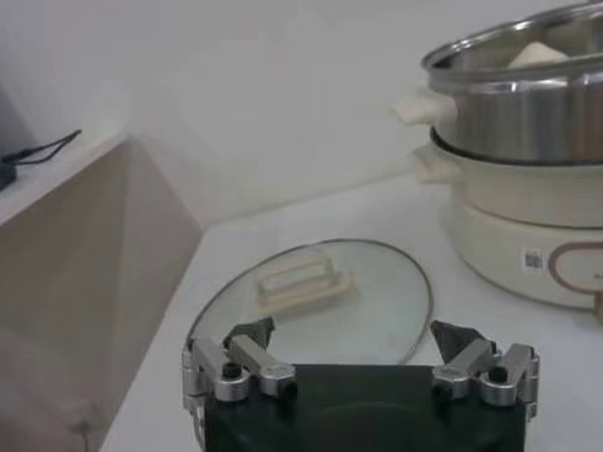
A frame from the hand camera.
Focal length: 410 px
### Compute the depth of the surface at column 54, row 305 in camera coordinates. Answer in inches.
I'd estimate 33.4 inches.

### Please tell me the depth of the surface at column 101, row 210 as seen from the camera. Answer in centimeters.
Approximately 75.8 centimeters.

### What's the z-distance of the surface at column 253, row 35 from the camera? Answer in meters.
Roughly 0.619 meters.

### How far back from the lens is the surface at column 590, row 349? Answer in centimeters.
I'd say 30.3 centimeters.

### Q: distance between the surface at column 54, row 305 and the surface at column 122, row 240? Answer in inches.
roughly 8.5 inches

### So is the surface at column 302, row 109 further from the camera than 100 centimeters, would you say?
no

